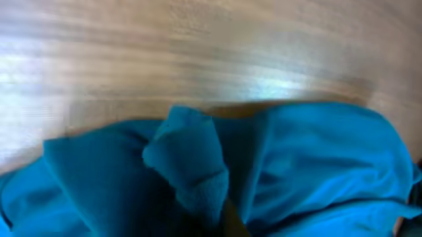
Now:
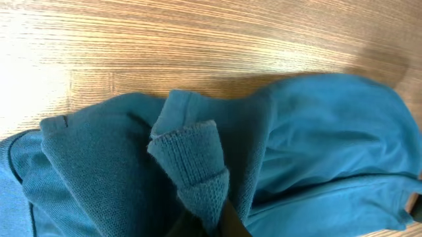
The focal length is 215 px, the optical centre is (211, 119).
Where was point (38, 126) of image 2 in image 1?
[31, 159]
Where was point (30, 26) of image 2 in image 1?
[31, 52]
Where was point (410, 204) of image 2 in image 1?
[397, 226]
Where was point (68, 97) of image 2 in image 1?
[66, 127]
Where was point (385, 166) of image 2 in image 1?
[376, 192]
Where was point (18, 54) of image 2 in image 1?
[15, 83]
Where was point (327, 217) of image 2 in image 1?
out of view
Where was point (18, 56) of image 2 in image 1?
[15, 84]
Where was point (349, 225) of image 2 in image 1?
out of view
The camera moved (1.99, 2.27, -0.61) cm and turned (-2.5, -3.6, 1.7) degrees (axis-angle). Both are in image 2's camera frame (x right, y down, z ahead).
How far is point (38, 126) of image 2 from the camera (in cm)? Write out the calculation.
Same point in image 1: (31, 159)
Lens distortion: small
Without the rotation = (31, 159) rotated by (2.5, 3.6, -1.7) degrees = (55, 153)
Parallax in y = 153 − 126 = 27 px
Pixels from centre = 153 − 119 = 34 px
Depth = (focal length × move down − pixels from centre × move ahead) ÷ parallax = (215 × 2.27 − 34 × (-0.61)) ÷ 27 = (488.05 − (-20.74)) ÷ 27 = 508.79 ÷ 27 = 18.8 cm
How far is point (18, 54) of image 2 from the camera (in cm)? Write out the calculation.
Same point in image 1: (15, 83)
Lens distortion: small
Without the rotation = (15, 83) rotated by (2.5, 3.6, -1.7) degrees = (36, 81)
Parallax in y = 81 − 54 = 27 px
Pixels from centre = 81 − 119 = -38 px
Depth = (focal length × move down − pixels from centre × move ahead) ÷ parallax = (215 × 2.27 − (-38) × (-0.61)) ÷ 27 = (488.05 − 23.18) ÷ 27 = 464.87 ÷ 27 = 17.2 cm
